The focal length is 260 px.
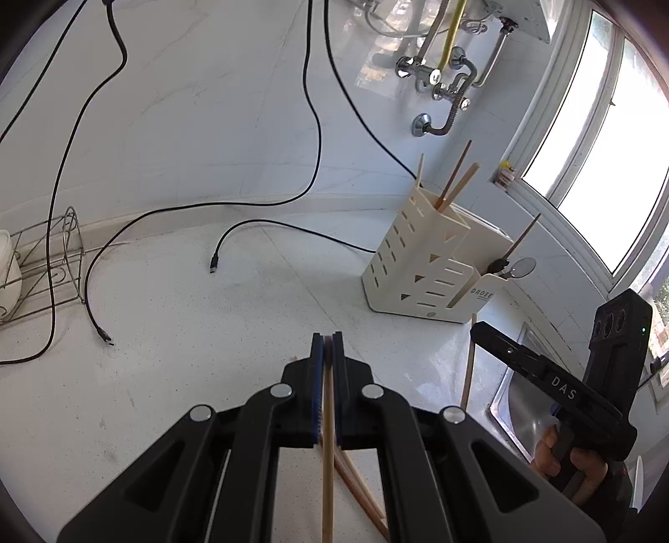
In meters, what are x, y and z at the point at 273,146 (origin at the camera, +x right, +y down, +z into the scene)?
(-0.088, -0.207, 0.350)

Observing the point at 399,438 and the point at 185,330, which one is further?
the point at 185,330

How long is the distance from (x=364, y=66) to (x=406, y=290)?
0.365 metres

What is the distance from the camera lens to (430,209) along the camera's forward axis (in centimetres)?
25.9

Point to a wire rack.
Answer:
(42,269)

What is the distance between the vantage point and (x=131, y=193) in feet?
0.828

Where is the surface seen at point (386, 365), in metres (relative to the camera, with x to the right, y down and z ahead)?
(0.069, 0.105, 0.302)

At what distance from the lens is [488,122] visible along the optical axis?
525 millimetres

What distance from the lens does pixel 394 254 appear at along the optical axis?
0.322 m

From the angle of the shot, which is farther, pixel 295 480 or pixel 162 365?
pixel 162 365

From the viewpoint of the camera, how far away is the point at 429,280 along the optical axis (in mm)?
324

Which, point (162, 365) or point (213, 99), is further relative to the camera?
point (213, 99)

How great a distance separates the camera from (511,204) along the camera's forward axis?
0.558 metres

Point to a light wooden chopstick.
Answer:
[328, 460]

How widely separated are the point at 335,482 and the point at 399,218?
1.026ft

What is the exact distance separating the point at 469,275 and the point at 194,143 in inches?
16.42

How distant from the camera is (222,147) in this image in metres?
0.300

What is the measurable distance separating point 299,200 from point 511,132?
2.018 ft

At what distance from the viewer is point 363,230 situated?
52.4 centimetres
